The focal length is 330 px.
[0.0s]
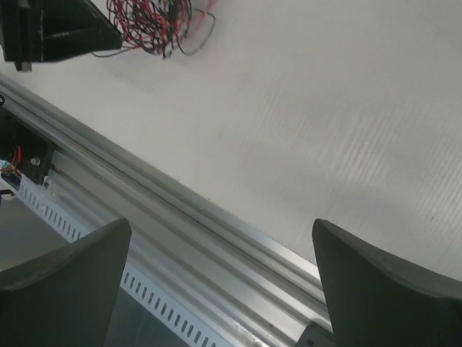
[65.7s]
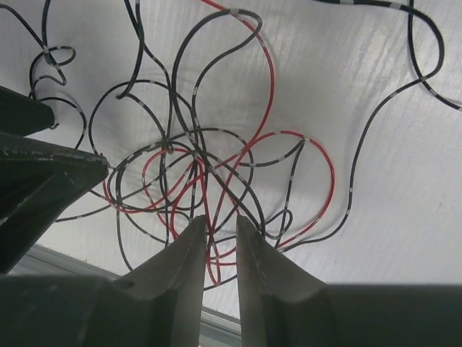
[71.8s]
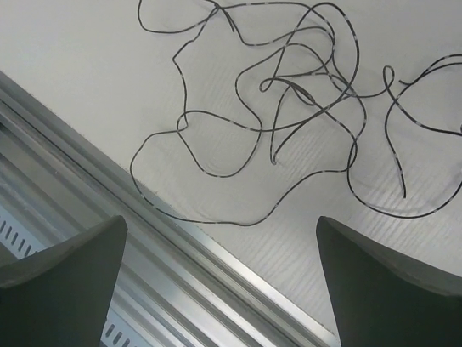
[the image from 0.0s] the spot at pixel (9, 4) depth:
21cm
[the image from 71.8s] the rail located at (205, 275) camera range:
31cm
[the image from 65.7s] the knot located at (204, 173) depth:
19cm
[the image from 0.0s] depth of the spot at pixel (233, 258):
36cm
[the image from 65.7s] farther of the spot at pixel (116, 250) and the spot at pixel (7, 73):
the spot at pixel (116, 250)
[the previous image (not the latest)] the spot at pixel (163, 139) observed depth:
19cm
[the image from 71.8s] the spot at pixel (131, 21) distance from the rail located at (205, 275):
25cm
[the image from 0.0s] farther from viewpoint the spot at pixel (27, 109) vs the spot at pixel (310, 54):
the spot at pixel (27, 109)
